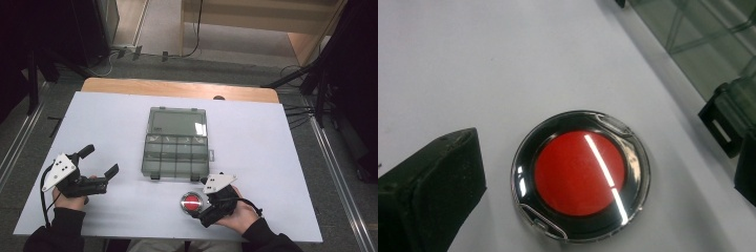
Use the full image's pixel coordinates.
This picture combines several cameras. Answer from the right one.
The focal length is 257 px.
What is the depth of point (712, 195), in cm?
11.6
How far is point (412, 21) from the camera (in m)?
0.17
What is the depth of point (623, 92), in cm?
14.2
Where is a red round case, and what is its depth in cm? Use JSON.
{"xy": [580, 175], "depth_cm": 11.6}
